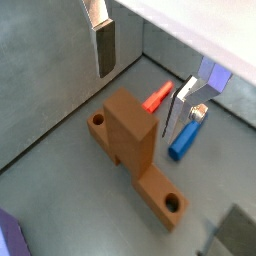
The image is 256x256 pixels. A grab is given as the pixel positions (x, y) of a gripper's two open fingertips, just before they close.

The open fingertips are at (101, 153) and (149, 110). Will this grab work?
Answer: Yes

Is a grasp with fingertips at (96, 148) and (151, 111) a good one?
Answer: Yes

